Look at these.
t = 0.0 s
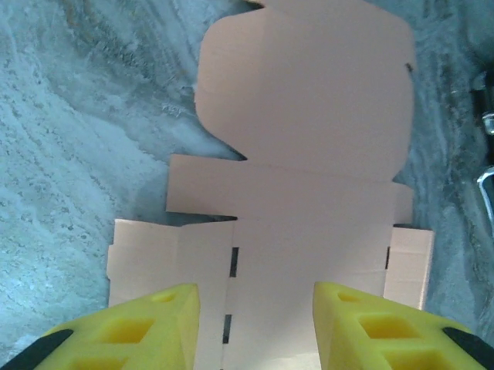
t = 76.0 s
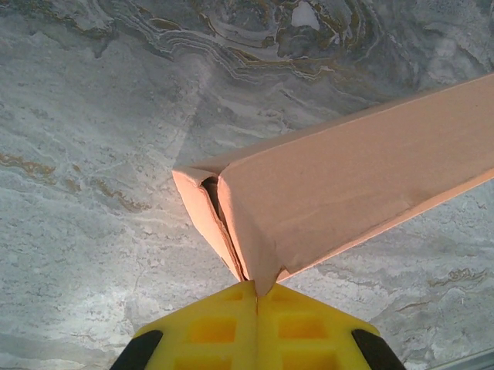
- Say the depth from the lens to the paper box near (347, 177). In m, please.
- Depth: 0.098 m.
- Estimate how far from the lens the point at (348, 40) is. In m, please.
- 0.218 m or so.
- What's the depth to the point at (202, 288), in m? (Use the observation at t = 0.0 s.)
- Roughly 0.198 m.
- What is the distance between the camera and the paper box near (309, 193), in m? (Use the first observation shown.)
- Depth: 0.236 m.
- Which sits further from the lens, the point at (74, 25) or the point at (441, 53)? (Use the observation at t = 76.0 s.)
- Probably the point at (441, 53).
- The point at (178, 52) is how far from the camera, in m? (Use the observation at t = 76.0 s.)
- Somewhere near 0.179 m.
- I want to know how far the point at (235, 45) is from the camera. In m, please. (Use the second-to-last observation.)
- The point at (235, 45) sits about 0.200 m away.
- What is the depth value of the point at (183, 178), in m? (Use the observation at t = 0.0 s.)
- It's about 0.189 m away.
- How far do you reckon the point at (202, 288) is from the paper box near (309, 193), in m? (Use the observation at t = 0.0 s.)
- That's roughly 0.105 m.
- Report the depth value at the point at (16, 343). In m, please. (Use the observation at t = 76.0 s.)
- It's 0.163 m away.
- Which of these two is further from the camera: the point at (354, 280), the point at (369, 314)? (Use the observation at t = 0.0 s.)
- The more distant is the point at (354, 280).
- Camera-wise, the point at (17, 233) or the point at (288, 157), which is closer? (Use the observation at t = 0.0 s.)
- That's the point at (17, 233).
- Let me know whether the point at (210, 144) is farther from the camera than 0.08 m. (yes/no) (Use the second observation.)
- Yes.
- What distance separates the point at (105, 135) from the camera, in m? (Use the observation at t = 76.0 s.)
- Approximately 0.170 m.
